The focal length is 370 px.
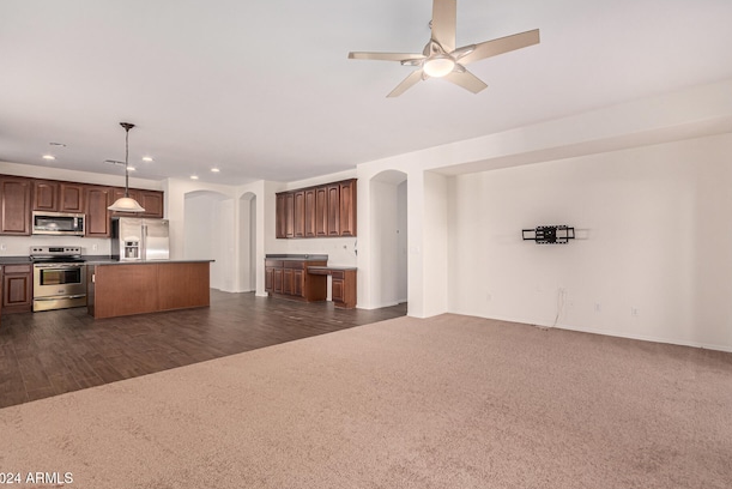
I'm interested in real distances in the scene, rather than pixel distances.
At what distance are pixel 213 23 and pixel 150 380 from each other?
293cm

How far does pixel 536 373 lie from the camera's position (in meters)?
3.43

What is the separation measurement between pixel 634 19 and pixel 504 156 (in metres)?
2.56

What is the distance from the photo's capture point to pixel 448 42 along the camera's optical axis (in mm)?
2348

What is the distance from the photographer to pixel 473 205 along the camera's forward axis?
631 centimetres

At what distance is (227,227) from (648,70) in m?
9.39

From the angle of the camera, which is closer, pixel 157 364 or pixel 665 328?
pixel 157 364

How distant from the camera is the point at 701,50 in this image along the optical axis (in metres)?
2.99

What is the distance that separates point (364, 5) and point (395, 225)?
210 inches

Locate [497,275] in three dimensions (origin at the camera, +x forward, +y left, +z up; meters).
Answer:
(6.00, -2.14, -0.49)

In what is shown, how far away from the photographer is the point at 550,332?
5.03 m

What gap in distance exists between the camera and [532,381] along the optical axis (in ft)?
10.6

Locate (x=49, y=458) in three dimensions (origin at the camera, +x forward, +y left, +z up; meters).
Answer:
(2.09, 1.75, -1.19)

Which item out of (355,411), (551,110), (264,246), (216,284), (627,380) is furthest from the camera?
(216,284)

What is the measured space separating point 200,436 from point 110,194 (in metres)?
7.63

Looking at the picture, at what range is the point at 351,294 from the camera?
7.16 metres

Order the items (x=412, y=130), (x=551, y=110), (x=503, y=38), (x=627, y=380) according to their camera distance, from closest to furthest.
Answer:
(x=503, y=38) < (x=627, y=380) < (x=551, y=110) < (x=412, y=130)

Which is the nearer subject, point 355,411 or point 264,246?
point 355,411

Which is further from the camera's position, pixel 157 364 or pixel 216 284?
pixel 216 284

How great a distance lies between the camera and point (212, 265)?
36.2 feet

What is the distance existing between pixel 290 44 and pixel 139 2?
3.30 ft

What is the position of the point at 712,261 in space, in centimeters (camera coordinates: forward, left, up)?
(420, -396, -20)

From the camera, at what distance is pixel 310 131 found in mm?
5163
